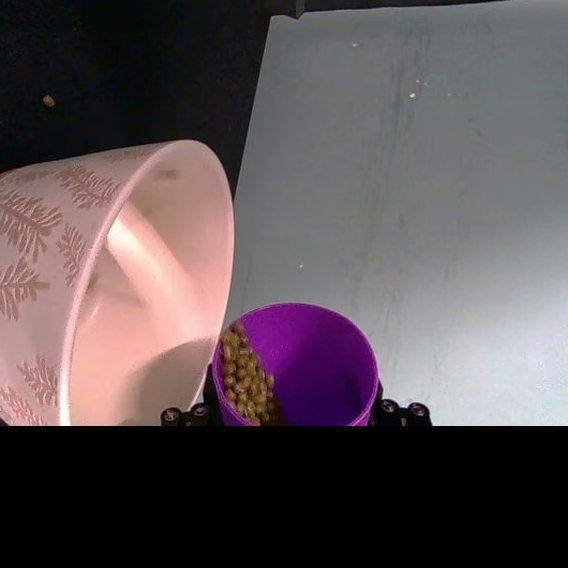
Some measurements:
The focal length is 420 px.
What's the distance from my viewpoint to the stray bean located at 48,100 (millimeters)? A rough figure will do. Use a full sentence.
In this image, the depth of the stray bean located at 48,100 is roughly 183 mm.
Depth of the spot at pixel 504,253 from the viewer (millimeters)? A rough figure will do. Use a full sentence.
Measured from the camera, the spot at pixel 504,253 is 674 mm away.
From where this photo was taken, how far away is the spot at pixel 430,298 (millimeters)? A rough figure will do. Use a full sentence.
The range from the camera to the spot at pixel 430,298 is 681 mm.
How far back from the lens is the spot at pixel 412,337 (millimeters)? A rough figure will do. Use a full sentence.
From the lens, the spot at pixel 412,337 is about 676 mm away.
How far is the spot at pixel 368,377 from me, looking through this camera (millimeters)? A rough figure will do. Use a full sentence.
Seen from the camera, the spot at pixel 368,377 lies at a depth of 144 mm.
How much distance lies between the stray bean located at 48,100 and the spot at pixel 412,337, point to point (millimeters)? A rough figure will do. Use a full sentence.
Measured point to point, the stray bean located at 48,100 and the spot at pixel 412,337 are 632 mm apart.
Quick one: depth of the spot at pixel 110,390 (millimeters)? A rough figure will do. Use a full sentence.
Seen from the camera, the spot at pixel 110,390 lies at a depth of 190 mm.
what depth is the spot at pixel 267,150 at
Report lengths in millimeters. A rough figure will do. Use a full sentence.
Measured from the camera, the spot at pixel 267,150 is 766 mm away.
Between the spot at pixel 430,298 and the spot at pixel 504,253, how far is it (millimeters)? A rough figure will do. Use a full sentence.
As the crow flies, the spot at pixel 504,253 to the spot at pixel 430,298 is 133 mm.
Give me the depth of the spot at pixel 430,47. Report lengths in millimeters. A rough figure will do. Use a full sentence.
The range from the camera to the spot at pixel 430,47 is 747 mm.
